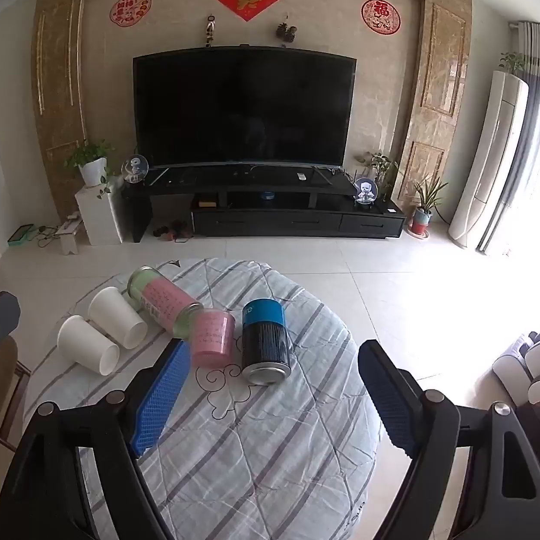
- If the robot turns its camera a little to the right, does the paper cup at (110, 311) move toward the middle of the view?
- no
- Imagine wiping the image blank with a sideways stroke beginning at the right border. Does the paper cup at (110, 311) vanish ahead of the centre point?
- no
